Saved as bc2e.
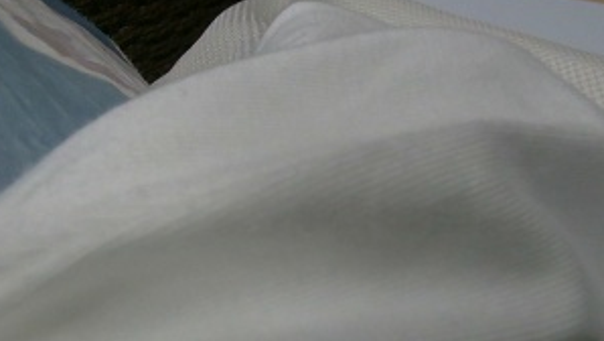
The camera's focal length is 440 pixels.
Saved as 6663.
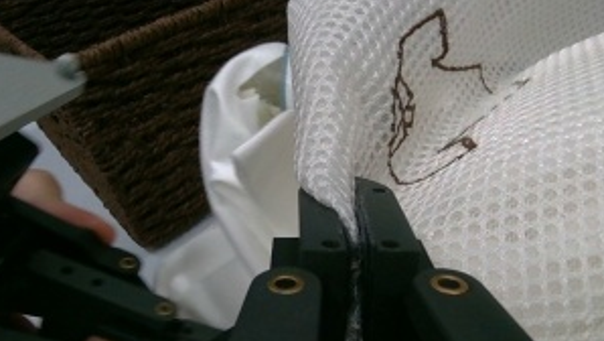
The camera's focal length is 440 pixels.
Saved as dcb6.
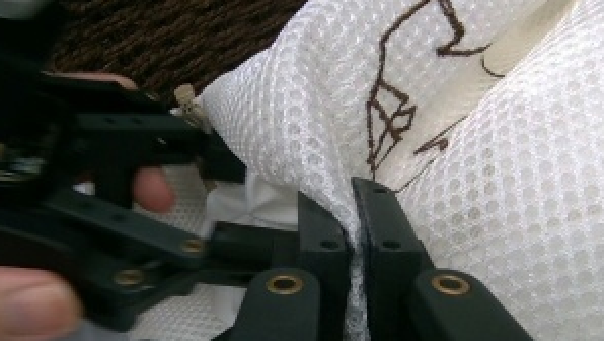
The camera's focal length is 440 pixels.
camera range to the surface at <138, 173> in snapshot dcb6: 17.1 centimetres
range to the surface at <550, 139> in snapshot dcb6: 13.0 centimetres
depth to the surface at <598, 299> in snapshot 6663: 10.5 centimetres
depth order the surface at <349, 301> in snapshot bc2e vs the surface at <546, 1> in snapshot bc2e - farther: the surface at <546, 1> in snapshot bc2e
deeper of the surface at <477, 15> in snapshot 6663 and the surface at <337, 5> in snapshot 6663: the surface at <477, 15> in snapshot 6663
